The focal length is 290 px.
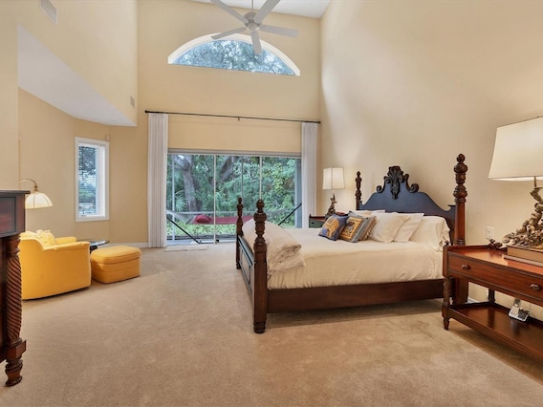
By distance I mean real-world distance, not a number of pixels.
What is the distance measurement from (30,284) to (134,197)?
3303 millimetres

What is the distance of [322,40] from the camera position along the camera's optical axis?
21.7ft

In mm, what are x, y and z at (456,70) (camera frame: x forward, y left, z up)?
(3001, -1948, 1403)

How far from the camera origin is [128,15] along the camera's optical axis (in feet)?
17.4

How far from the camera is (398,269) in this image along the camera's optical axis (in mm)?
2675

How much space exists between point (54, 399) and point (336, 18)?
6.92 metres

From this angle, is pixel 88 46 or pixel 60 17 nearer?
pixel 60 17

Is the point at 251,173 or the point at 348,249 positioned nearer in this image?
the point at 348,249

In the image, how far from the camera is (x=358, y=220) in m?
3.24

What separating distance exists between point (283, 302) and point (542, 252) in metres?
1.83

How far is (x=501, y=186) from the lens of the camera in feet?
8.37

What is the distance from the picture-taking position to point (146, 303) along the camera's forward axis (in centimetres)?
303

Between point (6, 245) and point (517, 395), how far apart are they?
3021 mm

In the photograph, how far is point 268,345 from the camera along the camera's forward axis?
216 cm

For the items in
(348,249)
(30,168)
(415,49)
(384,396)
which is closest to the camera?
(384,396)

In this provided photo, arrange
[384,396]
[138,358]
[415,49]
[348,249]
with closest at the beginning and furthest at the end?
[384,396], [138,358], [348,249], [415,49]

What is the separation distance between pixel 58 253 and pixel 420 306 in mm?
3879

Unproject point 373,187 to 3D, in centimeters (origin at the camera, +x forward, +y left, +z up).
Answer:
(459, -164, 25)

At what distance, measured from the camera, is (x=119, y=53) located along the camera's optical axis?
15.9 ft

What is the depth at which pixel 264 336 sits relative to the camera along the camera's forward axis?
2303 mm

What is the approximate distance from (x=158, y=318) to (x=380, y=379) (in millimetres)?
1932

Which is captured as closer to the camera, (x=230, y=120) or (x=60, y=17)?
(x=60, y=17)

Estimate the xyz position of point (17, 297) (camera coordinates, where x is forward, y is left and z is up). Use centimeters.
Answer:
(169, 149, -55)
